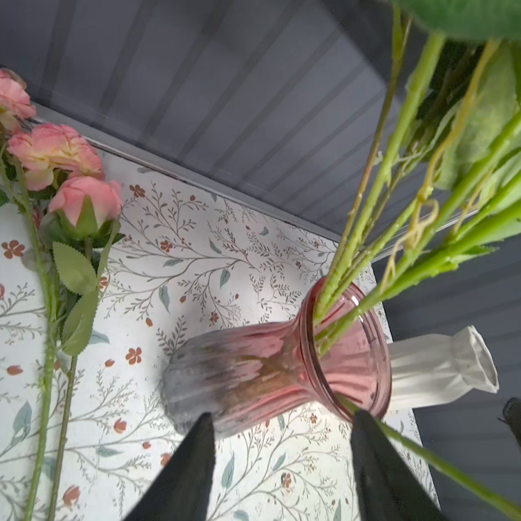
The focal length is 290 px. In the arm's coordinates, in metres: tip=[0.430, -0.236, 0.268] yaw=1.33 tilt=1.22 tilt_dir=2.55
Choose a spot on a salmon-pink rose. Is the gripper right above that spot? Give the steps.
Salmon-pink rose: at (55, 147)
Where the gripper would land: (76, 464)
Offset right in the image ≈ -0.113 m
Offset up in the image ≈ 0.228 m
Image right, in the arm's axes = (cos(yaw), sin(yaw)) = (cos(1.33), sin(1.33)) = (0.238, 0.971)
Image up, in the arm's axes = (-sin(yaw), cos(yaw)) = (-0.971, 0.238)
Move = offset right × image right + offset up × image up = -0.113 × (0.238, 0.971) + 0.228 × (-0.971, 0.238) = (-0.248, -0.055) m
Goal = tip + move = (0.430, -0.236) + (-0.248, -0.055) = (0.182, -0.291) m
Length of the move = √((-0.248)² + (-0.055)²) = 0.254 m
Lined up (within 0.02 m)? 0.254 ≥ 0.02, so no
